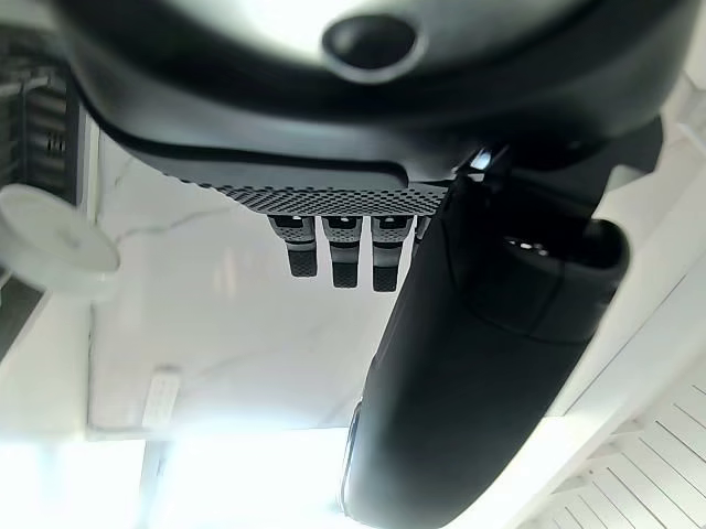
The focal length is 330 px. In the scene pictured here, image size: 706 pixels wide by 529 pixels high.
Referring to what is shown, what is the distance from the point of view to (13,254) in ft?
1.137

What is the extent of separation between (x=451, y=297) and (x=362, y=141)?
0.028 meters

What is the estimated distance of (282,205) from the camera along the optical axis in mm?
104

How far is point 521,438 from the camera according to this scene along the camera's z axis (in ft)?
0.218

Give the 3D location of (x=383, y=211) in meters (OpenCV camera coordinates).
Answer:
(0.004, -0.022, 0.107)

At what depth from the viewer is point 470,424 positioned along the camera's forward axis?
64mm

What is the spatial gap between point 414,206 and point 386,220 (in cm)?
3.7

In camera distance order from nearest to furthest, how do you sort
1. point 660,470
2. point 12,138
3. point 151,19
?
point 151,19, point 12,138, point 660,470

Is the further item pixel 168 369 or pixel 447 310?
pixel 168 369

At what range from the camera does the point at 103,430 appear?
3.003 ft

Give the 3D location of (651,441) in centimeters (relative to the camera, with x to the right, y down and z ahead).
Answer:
(135.7, 78.2, 162.3)

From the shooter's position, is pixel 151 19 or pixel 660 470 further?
pixel 660 470

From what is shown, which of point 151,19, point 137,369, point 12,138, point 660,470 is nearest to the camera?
point 151,19

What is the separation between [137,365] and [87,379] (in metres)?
0.111

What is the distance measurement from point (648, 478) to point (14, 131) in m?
2.423

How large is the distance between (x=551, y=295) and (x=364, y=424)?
5.0cm

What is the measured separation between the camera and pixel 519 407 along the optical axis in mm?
62

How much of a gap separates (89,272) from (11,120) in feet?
0.773

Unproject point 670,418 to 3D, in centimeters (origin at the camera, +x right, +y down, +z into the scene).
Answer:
(140.3, 64.9, 157.1)

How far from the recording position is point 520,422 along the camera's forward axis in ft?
0.210

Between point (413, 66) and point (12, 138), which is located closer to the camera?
point (413, 66)

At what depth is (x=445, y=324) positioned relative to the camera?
5.5 cm

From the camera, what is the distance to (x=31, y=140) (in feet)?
1.468
